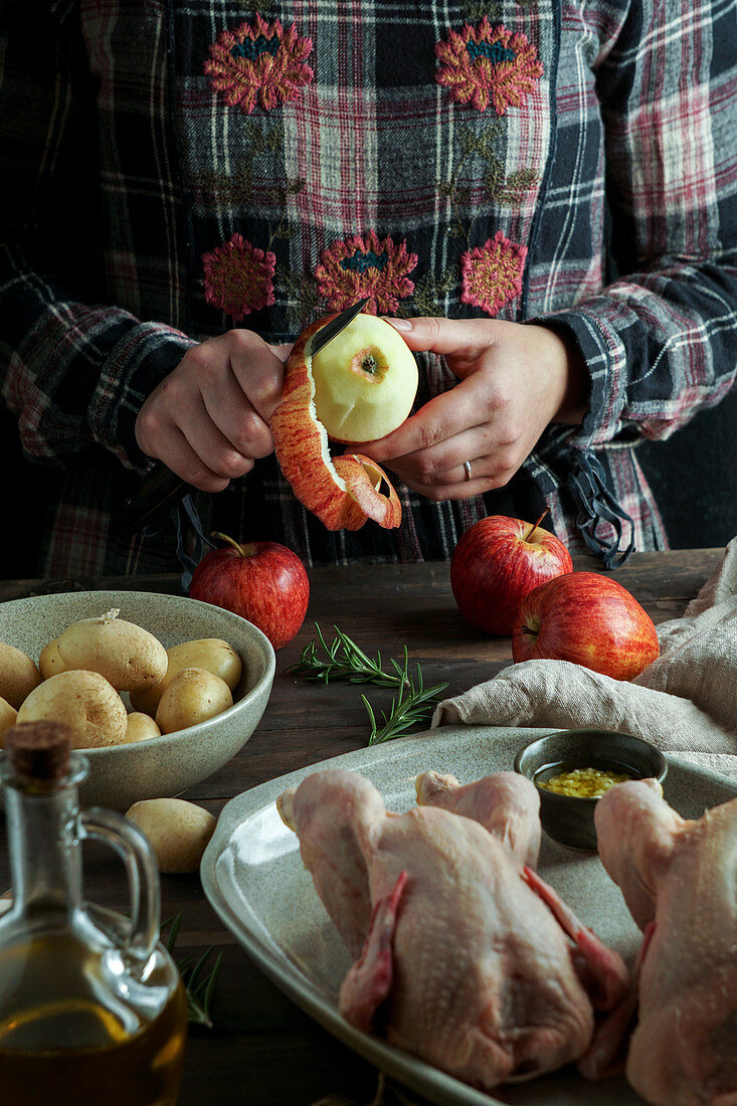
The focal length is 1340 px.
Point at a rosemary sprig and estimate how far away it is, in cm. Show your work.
Pixel: (371, 673)
Endpoints: (307, 644), (427, 714)
Size in the image = √((427 − 307)² + (714 − 644)²) = 139 px
True size ≈ 8.8 cm
Depth = focal length × true size ÷ size in the image = 1340 × 8.8 ÷ 139 = 84.8 cm
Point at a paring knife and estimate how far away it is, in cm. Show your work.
Pixel: (174, 485)
Endpoints: (119, 531), (366, 297)
Size in the image = √((366 − 119)² + (531 − 297)²) = 340 px
True size ≈ 23.8 cm
Depth = focal length × true size ÷ size in the image = 1340 × 23.8 ÷ 340 = 93.8 cm
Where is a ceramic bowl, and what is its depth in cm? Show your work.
Pixel: (583, 754)
Endpoints: (540, 804), (640, 739)
Size in the image = √((640 − 540)² + (804 − 739)²) = 119 px
True size ≈ 6.2 cm
Depth = focal length × true size ÷ size in the image = 1340 × 6.2 ÷ 119 = 69.8 cm
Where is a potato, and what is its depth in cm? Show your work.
Pixel: (193, 659)
Endpoints: (131, 698), (232, 649)
Size in the image = √((232 − 131)² + (698 − 649)²) = 112 px
True size ≈ 6.4 cm
Depth = focal length × true size ÷ size in the image = 1340 × 6.4 ÷ 112 = 76.6 cm
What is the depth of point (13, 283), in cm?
107.8
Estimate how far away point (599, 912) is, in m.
0.617
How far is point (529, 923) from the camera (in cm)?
52.0
